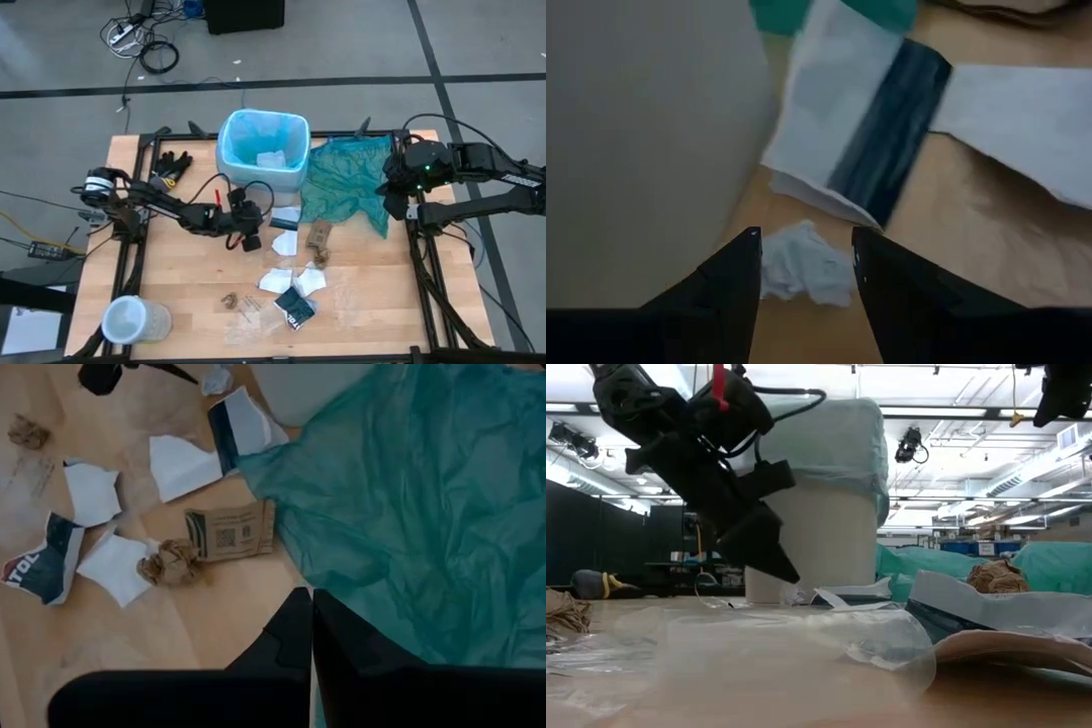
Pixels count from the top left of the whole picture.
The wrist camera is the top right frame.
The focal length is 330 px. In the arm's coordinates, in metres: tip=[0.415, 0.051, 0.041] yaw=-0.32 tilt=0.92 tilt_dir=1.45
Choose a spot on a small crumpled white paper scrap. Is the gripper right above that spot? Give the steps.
Small crumpled white paper scrap: at (804, 273)
Going straight down, the gripper lands at: (818, 256)
Offset right in the image ≈ -0.005 m
Offset up in the image ≈ -0.006 m
Image right, in the arm's axes = (cos(yaw), sin(yaw)) = (cos(-0.32), sin(-0.32)) = (0.949, -0.315)
Image up, in the arm's axes = (-sin(yaw), cos(yaw)) = (0.315, 0.949)
Move = offset right × image right + offset up × image up = -0.005 × (0.949, -0.315) + (-0.006) × (0.315, 0.949) = (-0.007, -0.004) m
New position = tip + move = (0.415, 0.051) + (-0.007, -0.004) = (0.408, 0.047) m
Distance to move = √((-0.007)² + (-0.004)²) = 0.008 m
Lined up (within 0.02 m)? 0.008 < 0.02, so yes
